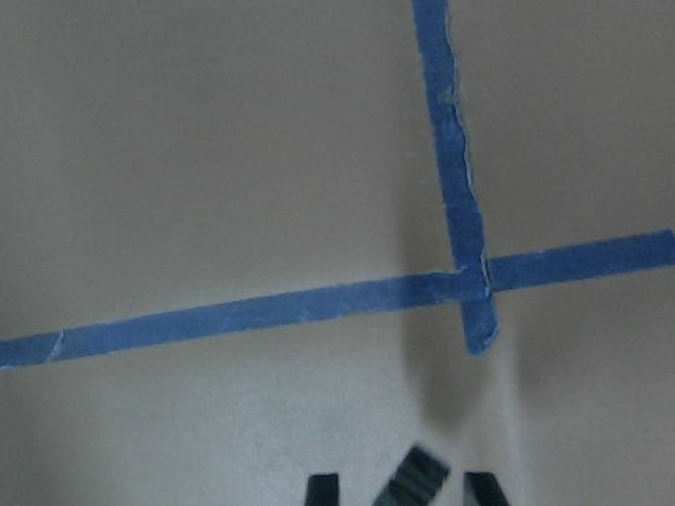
Question: How far away from the viewer does the point at (598, 106) sit?
1) 0.087 m 2) 0.021 m 3) 0.043 m 4) 0.177 m
Answer: 4

Question: How much distance separates the camera from the point at (653, 9)?
1) 0.353 m 2) 0.726 m 3) 0.172 m
Answer: 3

Question: Which of the point at (516, 3) and the point at (96, 367) is at the front, depth-wise?
1) the point at (516, 3) 2) the point at (96, 367)
Answer: 1

Question: Camera-to-point at (474, 101) range?
1) 0.122 m 2) 0.184 m 3) 0.081 m
Answer: 2

Question: Work out how far the point at (345, 68) is from the camera's viewpoint.
1) 0.781 m 2) 0.191 m 3) 0.489 m 4) 0.306 m
Answer: 2

Question: Looking at this photo, what's the depth of the point at (539, 315)?
1) 0.311 m 2) 0.112 m 3) 0.067 m 4) 0.186 m
Answer: 4

